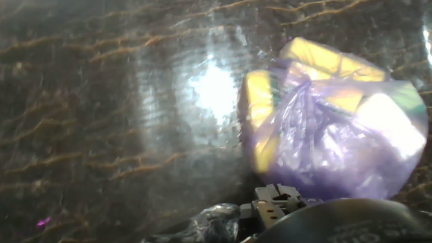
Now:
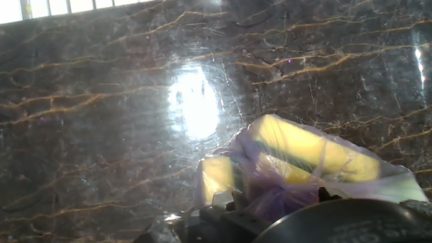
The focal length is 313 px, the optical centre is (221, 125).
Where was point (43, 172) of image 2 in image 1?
[115, 99]
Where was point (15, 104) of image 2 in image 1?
[90, 45]
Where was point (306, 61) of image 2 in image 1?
[325, 4]
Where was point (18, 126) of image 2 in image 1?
[93, 63]
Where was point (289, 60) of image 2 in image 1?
[311, 4]
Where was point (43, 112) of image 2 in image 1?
[113, 51]
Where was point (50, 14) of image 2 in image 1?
out of view
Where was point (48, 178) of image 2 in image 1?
[119, 104]
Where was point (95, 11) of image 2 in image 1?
out of view
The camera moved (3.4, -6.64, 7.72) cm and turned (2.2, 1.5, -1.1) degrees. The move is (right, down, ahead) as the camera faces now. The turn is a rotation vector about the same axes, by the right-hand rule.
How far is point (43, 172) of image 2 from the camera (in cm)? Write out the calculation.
In image 1: (115, 99)
Lens distortion: small
Without the rotation = (115, 99) rotated by (-2.2, -1.5, 1.1) degrees = (106, 109)
Shift in x = 106 - 43 = 63 px
Pixels from centre = 106 - 221 = -115 px
Depth = (focal length * move right - pixels from centre * move ahead) / shift = (313 * 3.4 - (-115) * 7.72) / 63 = (1064.2 - (-887.8)) / 63 = 1952 / 63 = 31.0 cm
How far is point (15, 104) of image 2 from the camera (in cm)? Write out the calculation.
In image 1: (90, 45)
Lens distortion: small
Without the rotation = (90, 45) rotated by (-2.2, -1.5, 1.1) degrees = (83, 54)
Shift in x = 83 - 15 = 68 px
Pixels from centre = 83 - 221 = -138 px
Depth = (focal length * move right - pixels from centre * move ahead) / shift = (313 * 3.4 - (-138) * 7.72) / 68 = (1064.2 - (-1065.36)) / 68 = 2129.56 / 68 = 31.3 cm
